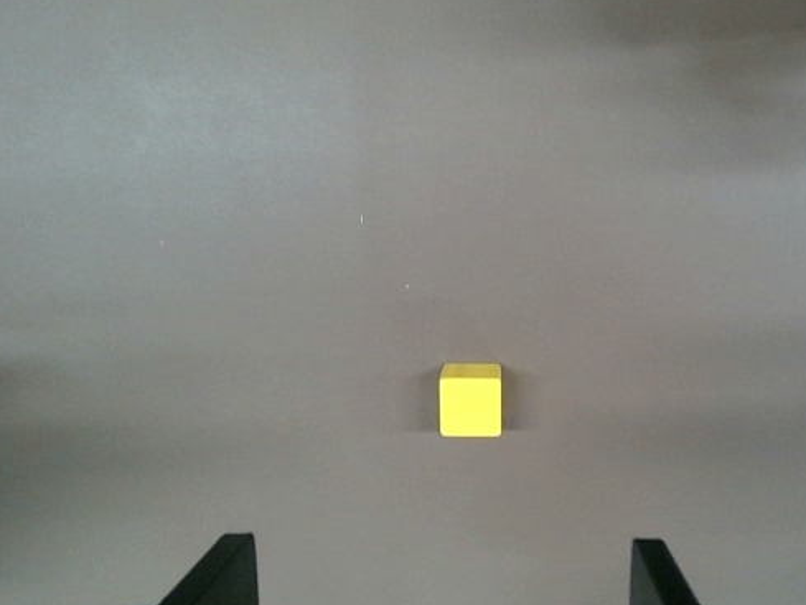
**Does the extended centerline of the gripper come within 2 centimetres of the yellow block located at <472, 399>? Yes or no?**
No

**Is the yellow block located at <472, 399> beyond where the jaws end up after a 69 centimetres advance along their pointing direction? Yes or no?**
No

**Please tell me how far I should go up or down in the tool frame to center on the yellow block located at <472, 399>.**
Down: 4.3 centimetres

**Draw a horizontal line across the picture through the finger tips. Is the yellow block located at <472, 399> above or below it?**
Above

